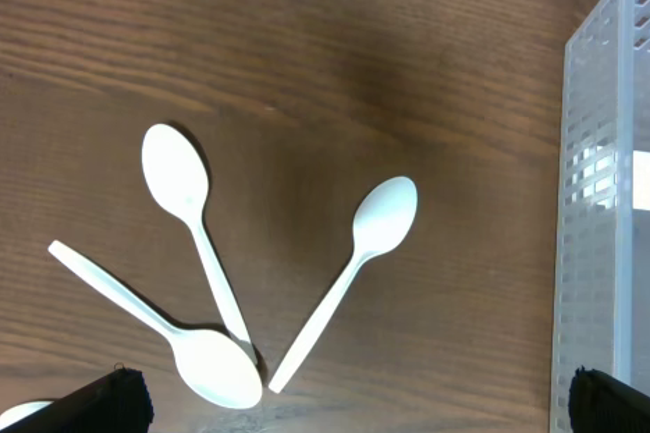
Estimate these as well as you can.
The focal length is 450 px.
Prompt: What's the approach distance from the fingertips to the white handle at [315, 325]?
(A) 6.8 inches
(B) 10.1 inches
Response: (A) 6.8 inches

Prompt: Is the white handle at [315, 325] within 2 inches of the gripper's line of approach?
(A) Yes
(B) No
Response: (B) No

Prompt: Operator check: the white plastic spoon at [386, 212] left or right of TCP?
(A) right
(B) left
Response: (A) right

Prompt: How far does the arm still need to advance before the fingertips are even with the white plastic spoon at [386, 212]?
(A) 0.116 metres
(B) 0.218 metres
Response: (B) 0.218 metres

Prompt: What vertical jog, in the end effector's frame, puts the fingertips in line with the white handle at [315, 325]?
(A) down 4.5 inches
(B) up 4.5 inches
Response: (A) down 4.5 inches

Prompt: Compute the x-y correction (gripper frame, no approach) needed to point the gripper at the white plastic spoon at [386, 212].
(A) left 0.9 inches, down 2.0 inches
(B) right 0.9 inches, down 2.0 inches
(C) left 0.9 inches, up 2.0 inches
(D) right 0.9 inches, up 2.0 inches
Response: (B) right 0.9 inches, down 2.0 inches

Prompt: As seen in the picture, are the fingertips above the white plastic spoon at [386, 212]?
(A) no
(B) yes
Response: (A) no

